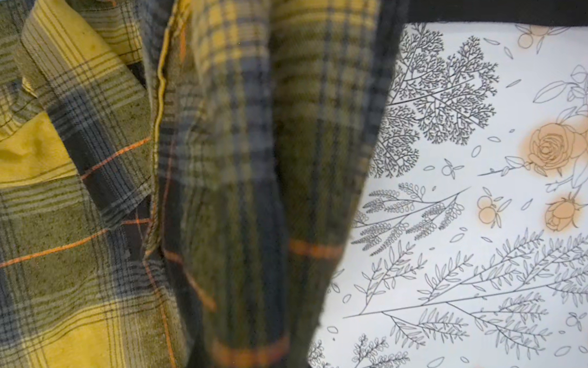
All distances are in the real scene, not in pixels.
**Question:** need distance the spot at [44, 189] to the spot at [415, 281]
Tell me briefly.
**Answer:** Approximately 22.1 cm.

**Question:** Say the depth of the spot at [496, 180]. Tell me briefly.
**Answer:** Maybe 25.0 cm.

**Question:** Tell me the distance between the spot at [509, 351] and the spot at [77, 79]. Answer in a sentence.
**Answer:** My estimate is 29.6 cm.

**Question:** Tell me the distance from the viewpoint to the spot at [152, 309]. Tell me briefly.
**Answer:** Around 18.0 cm.

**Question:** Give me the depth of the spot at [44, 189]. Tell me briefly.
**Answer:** 16.1 cm, roughly.

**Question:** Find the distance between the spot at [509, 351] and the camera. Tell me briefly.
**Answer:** 27.5 cm or so.

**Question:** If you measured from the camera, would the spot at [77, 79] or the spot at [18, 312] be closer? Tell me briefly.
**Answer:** The spot at [77, 79], by the look of it.

